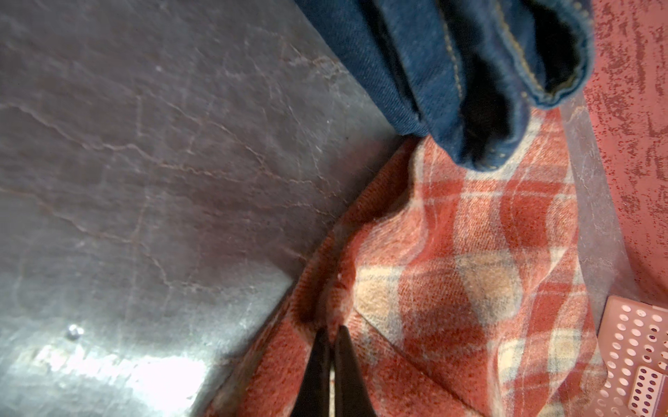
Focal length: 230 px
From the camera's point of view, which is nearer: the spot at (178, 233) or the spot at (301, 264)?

the spot at (178, 233)

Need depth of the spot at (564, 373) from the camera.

approximately 24.9 centimetres

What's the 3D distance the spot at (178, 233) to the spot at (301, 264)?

approximately 5.6 centimetres

